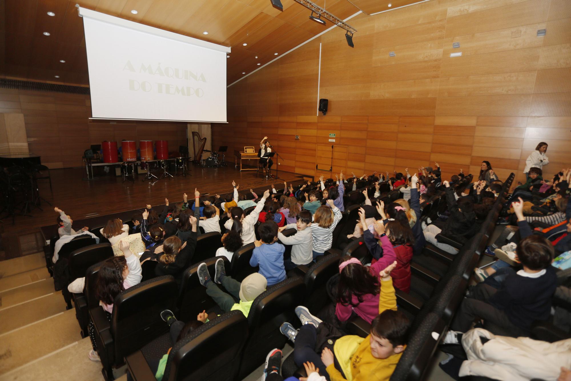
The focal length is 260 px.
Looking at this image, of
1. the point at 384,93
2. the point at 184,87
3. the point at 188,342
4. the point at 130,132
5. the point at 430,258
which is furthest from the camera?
the point at 130,132

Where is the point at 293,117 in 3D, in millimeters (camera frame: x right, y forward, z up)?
(342, 11852, 3304)

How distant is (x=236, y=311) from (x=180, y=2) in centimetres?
751

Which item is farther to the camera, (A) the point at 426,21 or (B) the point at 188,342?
(A) the point at 426,21

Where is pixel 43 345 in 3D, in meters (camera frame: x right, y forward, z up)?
(-2.18, 2.37, -1.39)

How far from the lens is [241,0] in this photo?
684 centimetres

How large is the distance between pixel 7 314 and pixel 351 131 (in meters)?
9.89

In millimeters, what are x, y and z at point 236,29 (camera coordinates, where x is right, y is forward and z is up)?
(-1506, 8062, 4951)

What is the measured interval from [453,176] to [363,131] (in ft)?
12.9

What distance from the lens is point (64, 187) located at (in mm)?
8188

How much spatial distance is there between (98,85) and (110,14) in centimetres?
171

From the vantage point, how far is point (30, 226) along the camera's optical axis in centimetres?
522

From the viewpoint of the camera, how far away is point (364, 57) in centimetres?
943

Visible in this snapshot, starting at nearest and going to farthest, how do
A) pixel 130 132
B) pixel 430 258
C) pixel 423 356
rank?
1. pixel 423 356
2. pixel 430 258
3. pixel 130 132

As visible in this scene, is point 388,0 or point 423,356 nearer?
point 423,356

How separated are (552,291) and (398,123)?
8017mm

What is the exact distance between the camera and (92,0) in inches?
218

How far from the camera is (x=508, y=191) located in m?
7.23

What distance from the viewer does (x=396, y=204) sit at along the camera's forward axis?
3.14 meters

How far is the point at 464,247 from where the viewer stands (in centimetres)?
267

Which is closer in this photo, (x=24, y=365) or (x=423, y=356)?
(x=423, y=356)

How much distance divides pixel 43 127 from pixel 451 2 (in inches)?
621

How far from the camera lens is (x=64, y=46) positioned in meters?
7.50
